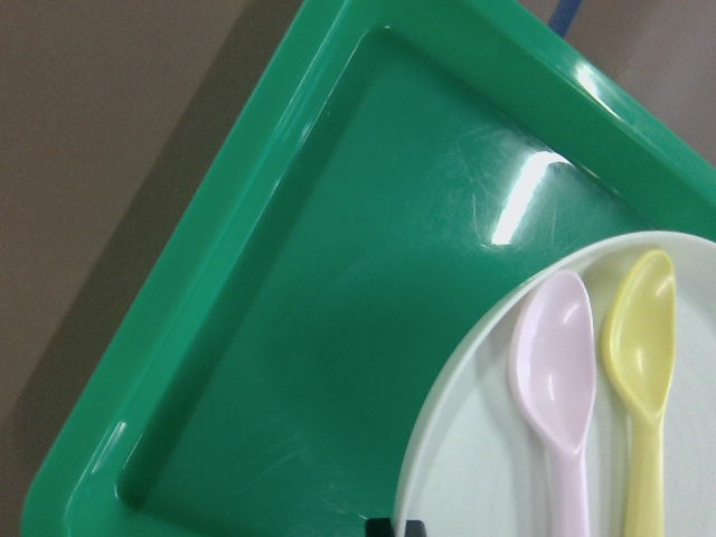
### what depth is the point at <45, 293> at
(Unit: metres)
0.185

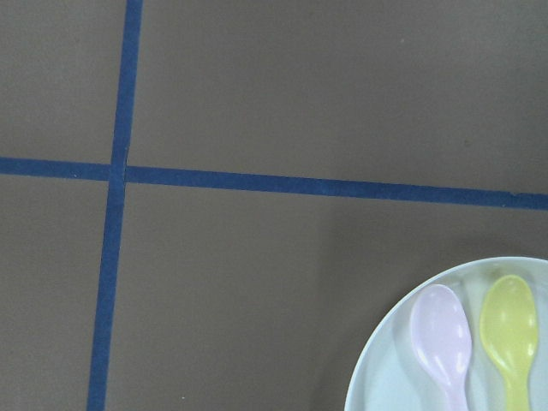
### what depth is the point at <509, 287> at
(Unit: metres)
0.219

